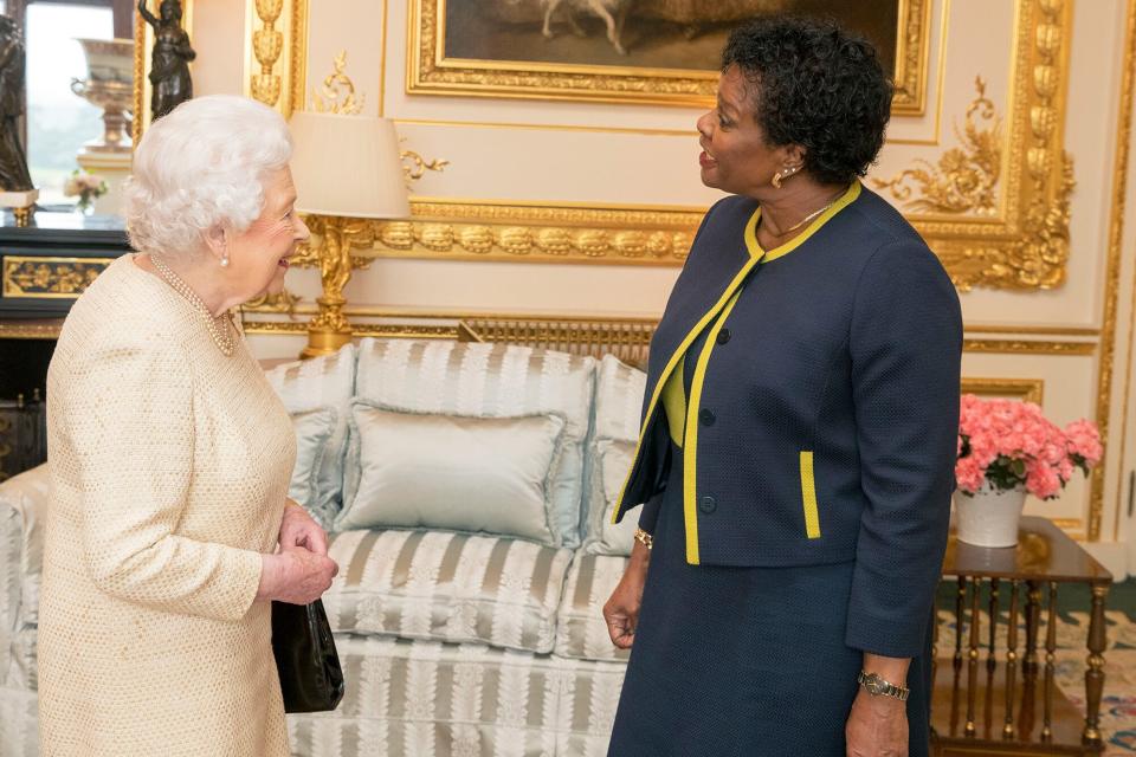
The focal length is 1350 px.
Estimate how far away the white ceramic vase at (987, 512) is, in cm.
391.0
